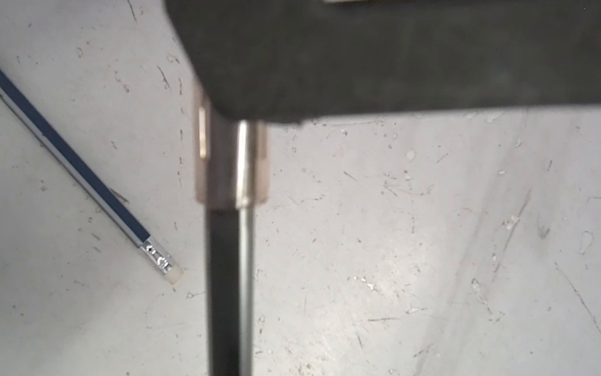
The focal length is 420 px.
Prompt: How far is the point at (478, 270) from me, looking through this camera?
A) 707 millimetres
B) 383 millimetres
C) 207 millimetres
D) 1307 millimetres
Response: C)

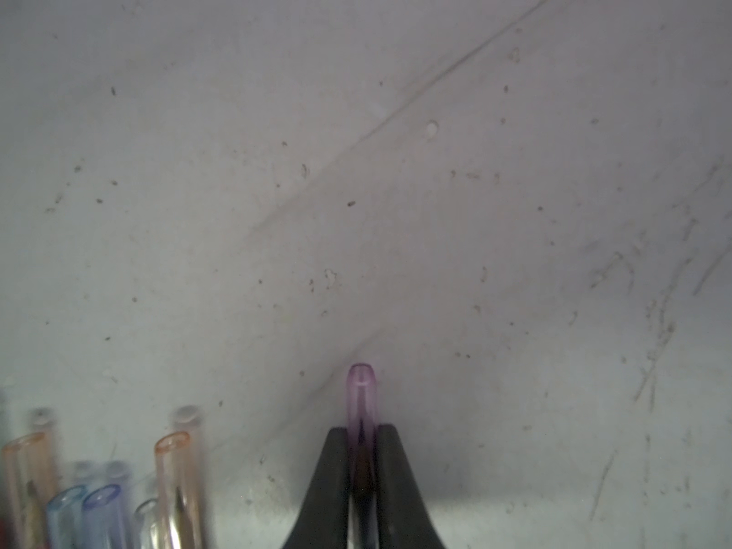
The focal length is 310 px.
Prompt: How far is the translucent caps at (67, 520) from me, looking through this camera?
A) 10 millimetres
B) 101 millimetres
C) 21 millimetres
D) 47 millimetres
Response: B)

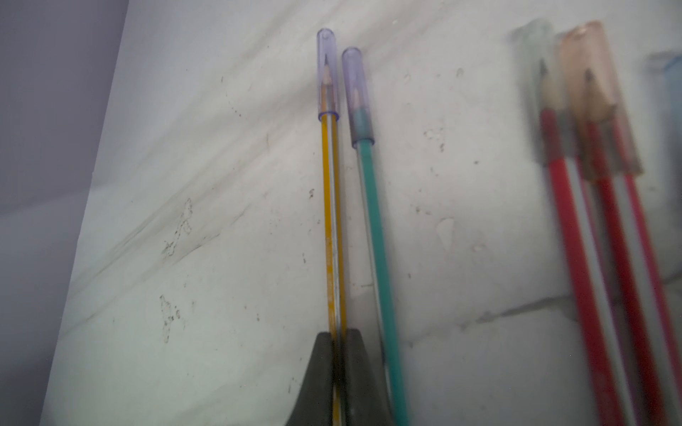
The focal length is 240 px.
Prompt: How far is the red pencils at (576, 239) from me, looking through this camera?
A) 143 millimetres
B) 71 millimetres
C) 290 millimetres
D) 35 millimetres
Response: B)

